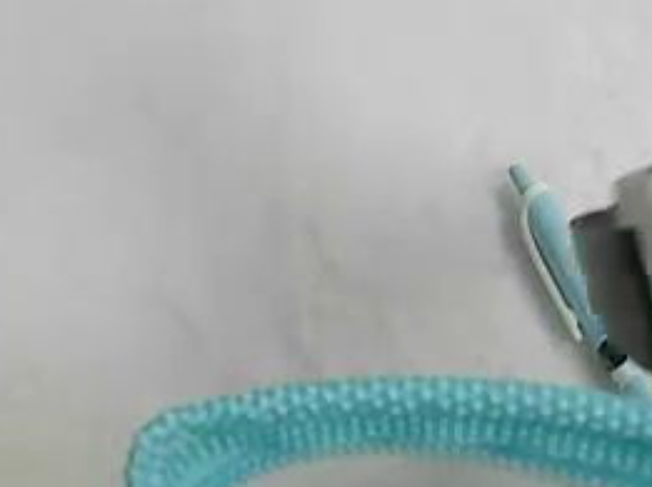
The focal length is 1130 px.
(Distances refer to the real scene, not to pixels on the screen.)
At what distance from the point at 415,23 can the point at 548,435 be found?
0.184m

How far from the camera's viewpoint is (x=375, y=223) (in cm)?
29.4

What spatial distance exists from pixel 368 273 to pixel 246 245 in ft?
0.106

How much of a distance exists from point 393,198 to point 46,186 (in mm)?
92

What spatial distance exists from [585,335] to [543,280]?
0.017 meters

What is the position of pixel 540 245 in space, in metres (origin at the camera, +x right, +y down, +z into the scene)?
(0.052, 0.001, 0.289)

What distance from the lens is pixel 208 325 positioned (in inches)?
11.44

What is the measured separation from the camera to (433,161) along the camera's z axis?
0.976ft

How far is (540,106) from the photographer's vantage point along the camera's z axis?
299 mm

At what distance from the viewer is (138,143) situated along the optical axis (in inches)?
11.91

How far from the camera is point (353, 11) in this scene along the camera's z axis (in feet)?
1.011

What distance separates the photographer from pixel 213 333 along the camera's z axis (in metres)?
0.290

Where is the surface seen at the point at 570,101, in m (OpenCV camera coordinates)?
(0.061, -0.035, 0.299)

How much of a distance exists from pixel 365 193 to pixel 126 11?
0.084 meters

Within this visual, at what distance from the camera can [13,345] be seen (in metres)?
0.291

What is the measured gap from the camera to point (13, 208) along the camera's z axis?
0.300 m

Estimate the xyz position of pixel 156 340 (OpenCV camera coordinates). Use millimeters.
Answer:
(-44, 25, 290)
